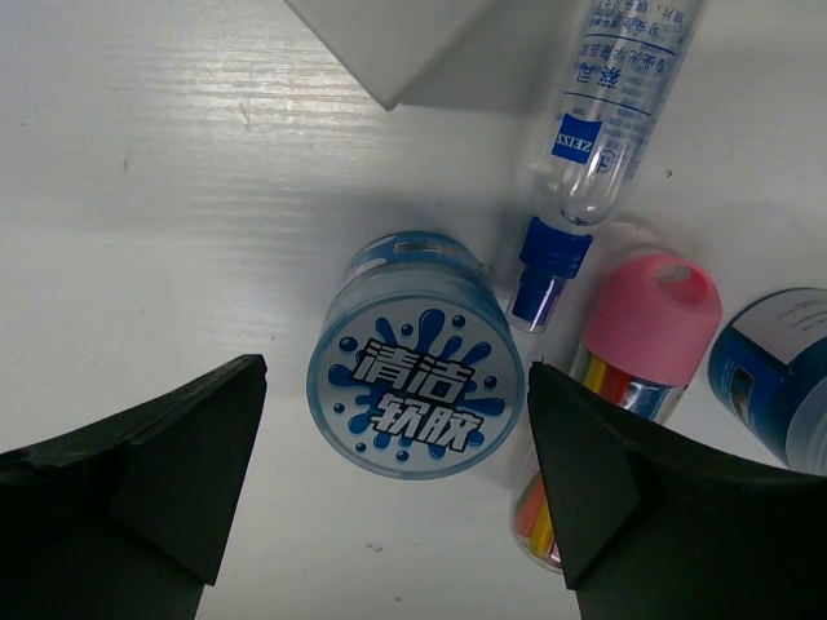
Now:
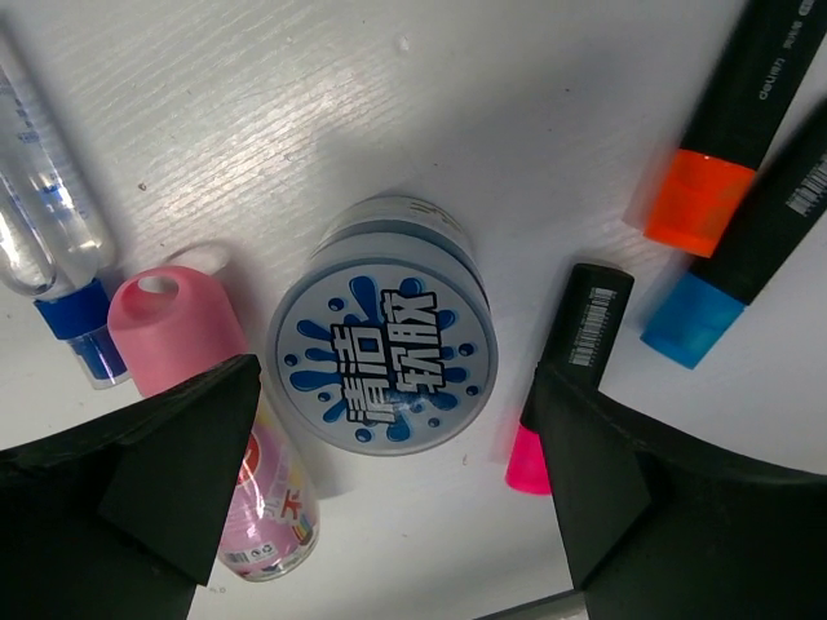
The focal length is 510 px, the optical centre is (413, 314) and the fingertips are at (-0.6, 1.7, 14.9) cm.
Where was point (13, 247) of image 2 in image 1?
[605, 177]
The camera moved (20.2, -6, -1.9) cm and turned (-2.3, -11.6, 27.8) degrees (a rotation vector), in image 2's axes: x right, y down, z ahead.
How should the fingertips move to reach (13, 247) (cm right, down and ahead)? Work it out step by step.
Match in image 1: (605, 177)
Lens distortion: small
Corrected for the turn = (605, 177) rotated by (2.3, 11.6, -27.8) degrees = (629, 34)
Parallax in x = 629 - 13 = 616 px
Pixels from centre = 629 - 413 = 216 px
Depth = (focal length × move right - pixels from centre × move ahead) / parallax = (510 × 20.2 - 216 × (-1.9)) / 616 = (10302 - (-410.4)) / 616 = 10712.4 / 616 = 17.4 cm
Right of the camera ≈ -13.9 cm
Down from the camera ≈ -2.3 cm
From the fingertips = (right, down, depth) - fingertips = (-13.9, -2.3, 17.4) - (-0.6, 1.7, 14.9) = (-13.3, -4.0, 2.5) cm
Between the fingers? no
